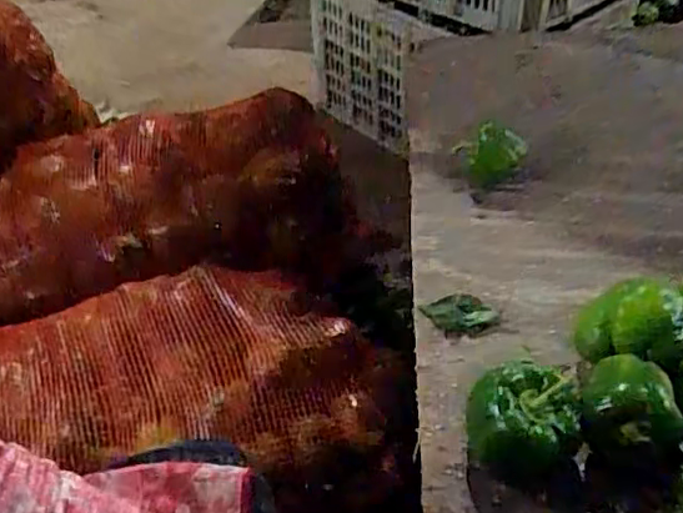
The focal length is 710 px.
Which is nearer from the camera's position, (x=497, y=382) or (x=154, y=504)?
(x=154, y=504)

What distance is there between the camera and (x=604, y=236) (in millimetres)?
692

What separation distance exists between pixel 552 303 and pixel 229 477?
35.9 cm

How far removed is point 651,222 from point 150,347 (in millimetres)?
523

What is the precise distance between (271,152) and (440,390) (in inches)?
21.59

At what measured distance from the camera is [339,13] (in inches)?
54.92

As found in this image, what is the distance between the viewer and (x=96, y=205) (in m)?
0.95

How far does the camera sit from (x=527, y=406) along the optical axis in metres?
0.47

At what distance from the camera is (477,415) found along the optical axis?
48.1 cm

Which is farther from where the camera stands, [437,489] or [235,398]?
[235,398]

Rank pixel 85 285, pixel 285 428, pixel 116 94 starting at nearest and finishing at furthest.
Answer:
pixel 285 428
pixel 85 285
pixel 116 94

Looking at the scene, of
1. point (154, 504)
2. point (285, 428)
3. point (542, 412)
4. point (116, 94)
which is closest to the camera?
point (154, 504)

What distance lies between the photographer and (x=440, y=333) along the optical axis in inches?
23.55

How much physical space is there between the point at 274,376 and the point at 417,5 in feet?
2.70

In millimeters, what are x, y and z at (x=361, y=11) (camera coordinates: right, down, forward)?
(33, -436, 1328)

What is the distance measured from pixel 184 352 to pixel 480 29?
716 mm

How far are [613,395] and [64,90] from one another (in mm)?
1008

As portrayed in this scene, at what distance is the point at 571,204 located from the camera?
722 millimetres

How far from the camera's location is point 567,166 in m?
0.76

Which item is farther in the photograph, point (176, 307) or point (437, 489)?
point (176, 307)

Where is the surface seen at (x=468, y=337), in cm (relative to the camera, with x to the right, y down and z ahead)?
(10.5, 6.9, 59.4)

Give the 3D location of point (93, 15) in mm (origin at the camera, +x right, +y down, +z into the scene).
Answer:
(-680, -650, 1970)

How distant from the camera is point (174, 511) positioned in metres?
0.36
